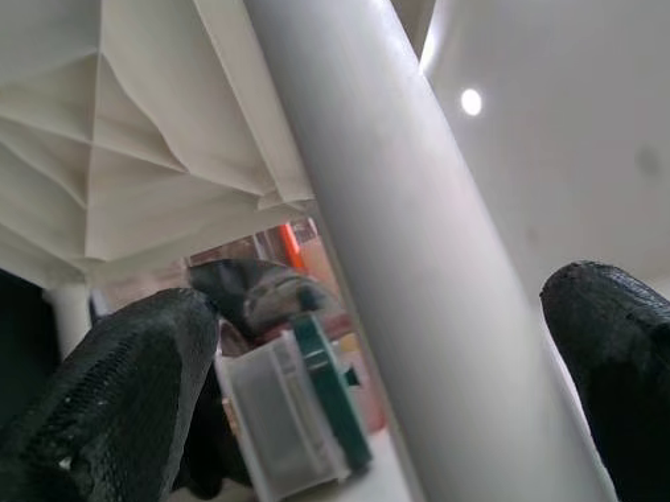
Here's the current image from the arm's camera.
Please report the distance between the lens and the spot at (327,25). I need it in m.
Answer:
In camera coordinates, the spot at (327,25) has a depth of 0.093 meters.
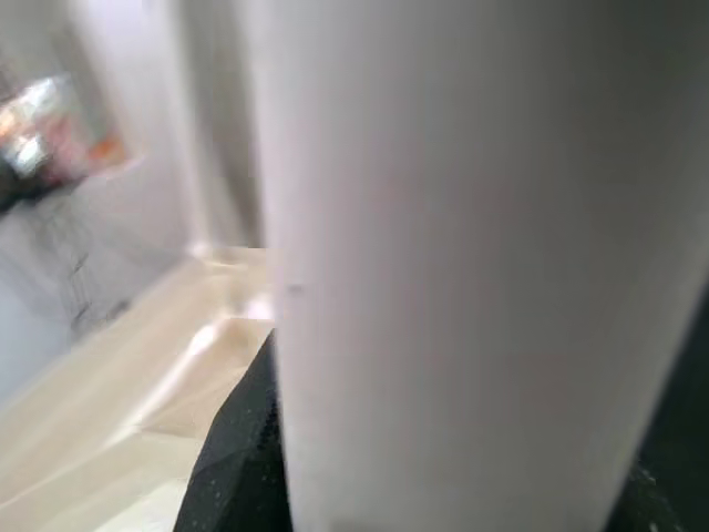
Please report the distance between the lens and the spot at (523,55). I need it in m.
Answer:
In camera coordinates, the spot at (523,55) has a depth of 0.042 meters.
